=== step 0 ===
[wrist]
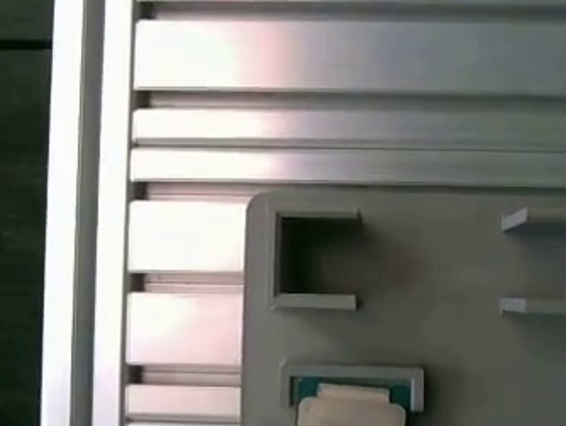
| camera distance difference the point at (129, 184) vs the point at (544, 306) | 7.0 cm |
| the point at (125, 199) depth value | 30.2 cm |
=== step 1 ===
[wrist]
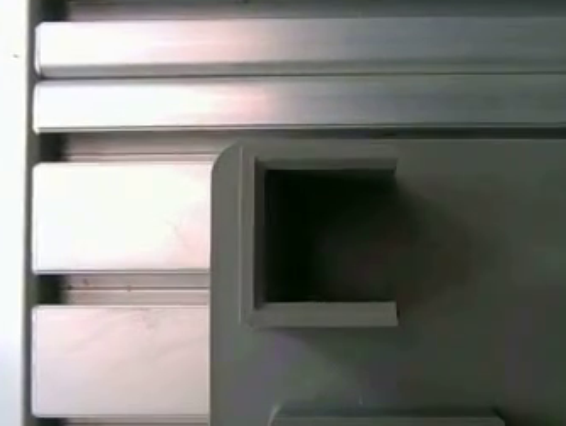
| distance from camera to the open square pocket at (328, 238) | 17.9 cm |
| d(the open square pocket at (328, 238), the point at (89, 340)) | 7.3 cm |
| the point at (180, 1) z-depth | 19.8 cm |
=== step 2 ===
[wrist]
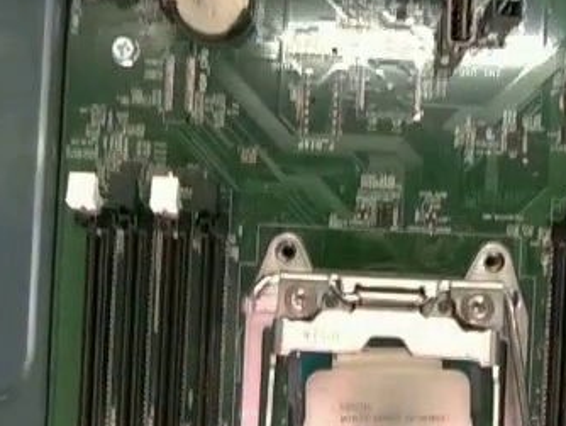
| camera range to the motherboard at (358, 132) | 18.3 cm |
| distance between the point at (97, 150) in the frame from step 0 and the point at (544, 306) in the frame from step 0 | 20.0 cm |
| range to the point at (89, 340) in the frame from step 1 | 19.0 cm |
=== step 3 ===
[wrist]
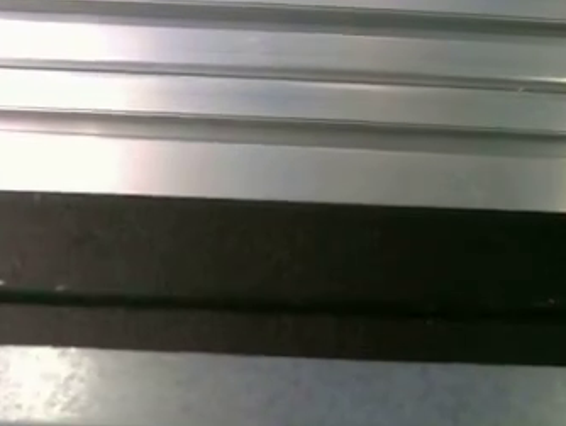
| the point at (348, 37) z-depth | 23.5 cm |
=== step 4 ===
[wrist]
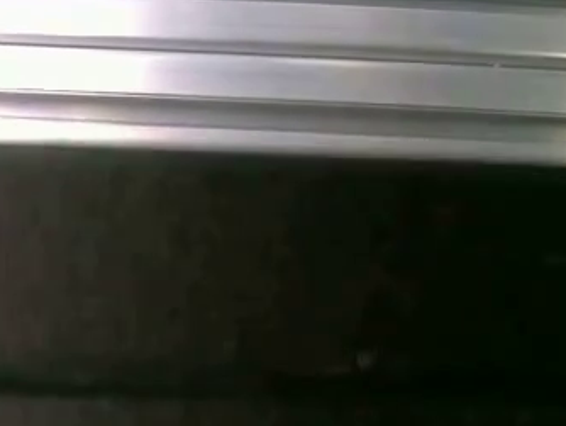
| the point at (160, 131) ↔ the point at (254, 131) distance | 2.8 cm |
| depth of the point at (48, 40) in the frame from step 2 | 18.6 cm |
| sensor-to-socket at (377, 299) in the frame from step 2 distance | 17.4 cm |
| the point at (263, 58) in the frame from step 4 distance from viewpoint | 20.5 cm |
